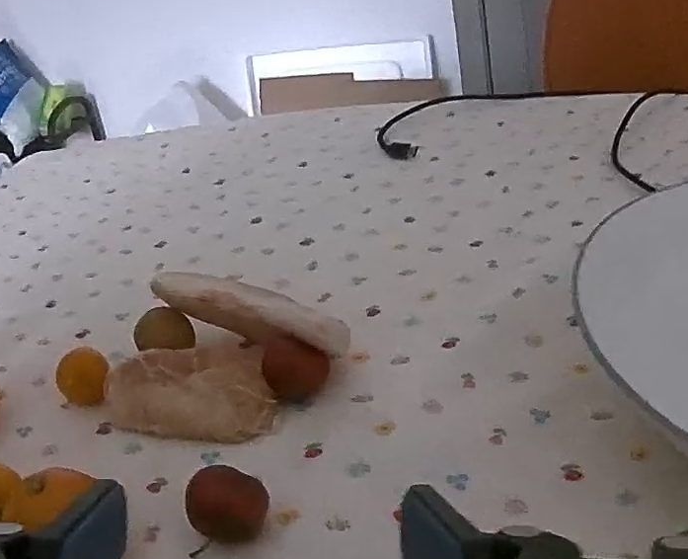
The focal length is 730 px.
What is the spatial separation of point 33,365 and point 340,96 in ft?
4.93

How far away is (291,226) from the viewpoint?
413 millimetres

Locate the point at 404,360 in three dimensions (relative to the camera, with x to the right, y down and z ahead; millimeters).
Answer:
(24, 32, 291)

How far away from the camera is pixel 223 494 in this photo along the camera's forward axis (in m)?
0.21

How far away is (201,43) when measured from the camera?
1816mm

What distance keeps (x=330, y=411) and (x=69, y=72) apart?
1915 millimetres

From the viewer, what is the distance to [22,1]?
5.969ft

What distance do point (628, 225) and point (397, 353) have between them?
11.0 centimetres

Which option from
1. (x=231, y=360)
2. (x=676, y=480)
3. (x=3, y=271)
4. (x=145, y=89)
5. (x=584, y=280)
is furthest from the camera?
(x=145, y=89)

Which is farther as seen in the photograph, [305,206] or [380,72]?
[380,72]

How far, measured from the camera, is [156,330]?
30.2 centimetres

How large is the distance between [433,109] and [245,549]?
413mm

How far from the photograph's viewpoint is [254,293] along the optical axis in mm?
296

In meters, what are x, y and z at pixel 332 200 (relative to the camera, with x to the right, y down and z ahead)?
(-0.007, -0.046, 0.431)

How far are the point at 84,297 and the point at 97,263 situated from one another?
0.135 ft

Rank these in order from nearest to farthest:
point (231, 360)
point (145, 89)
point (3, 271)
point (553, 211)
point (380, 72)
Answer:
point (231, 360), point (553, 211), point (3, 271), point (380, 72), point (145, 89)

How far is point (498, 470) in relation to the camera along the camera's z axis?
0.765 ft

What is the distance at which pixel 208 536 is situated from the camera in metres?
0.22

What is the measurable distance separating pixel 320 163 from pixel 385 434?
0.910ft

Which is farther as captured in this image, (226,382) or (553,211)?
(553,211)

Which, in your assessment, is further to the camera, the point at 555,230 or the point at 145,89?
the point at 145,89

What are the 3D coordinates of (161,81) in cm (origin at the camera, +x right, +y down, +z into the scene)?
(-47.8, -53.5, 188.7)

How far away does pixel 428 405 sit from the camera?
264 millimetres
